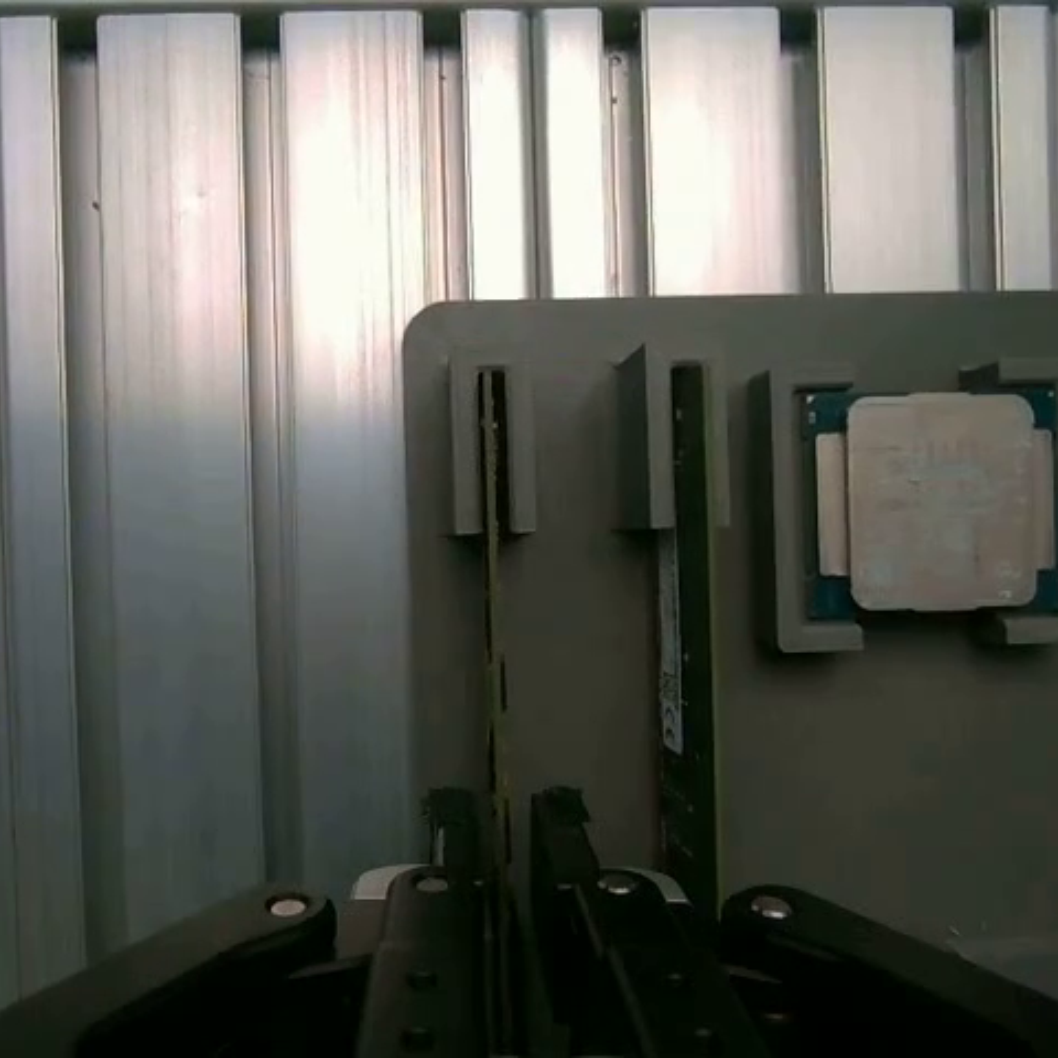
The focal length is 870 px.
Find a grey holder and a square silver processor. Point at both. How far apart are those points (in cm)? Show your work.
Grey holder: pixel (911, 752), depth ≈ 18.4 cm
Square silver processor: pixel (940, 503), depth ≈ 17.1 cm
Difference in the image plane ≈ 5.3 cm
Depth difference = 18.4 - 17.1 = 1.3 cm
Straight-line distance = √(difference in the image plane² + depth difference²) = √(5.3² + 1.3²) = 5.5 cm
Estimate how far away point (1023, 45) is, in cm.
19.3
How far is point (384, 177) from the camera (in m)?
0.189
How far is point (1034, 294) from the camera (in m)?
0.187
